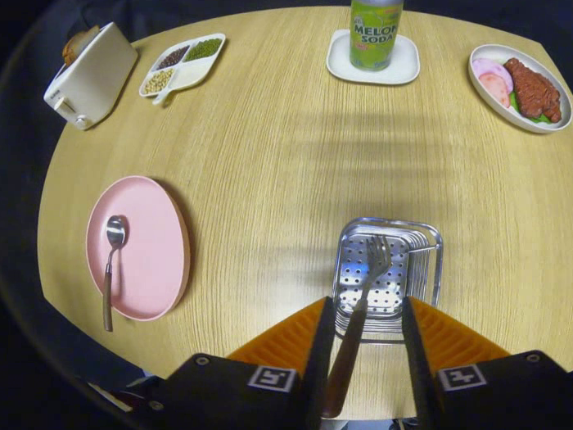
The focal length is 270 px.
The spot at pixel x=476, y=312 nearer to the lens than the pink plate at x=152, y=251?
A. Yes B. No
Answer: A. Yes
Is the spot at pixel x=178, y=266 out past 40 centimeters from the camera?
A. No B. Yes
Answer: A. No
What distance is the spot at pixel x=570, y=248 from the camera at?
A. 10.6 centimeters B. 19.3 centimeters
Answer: B. 19.3 centimeters
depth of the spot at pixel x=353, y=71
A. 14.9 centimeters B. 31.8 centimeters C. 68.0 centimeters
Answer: B. 31.8 centimeters
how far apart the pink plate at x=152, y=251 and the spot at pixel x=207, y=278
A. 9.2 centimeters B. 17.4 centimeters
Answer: A. 9.2 centimeters
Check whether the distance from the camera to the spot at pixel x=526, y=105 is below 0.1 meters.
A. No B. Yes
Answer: A. No
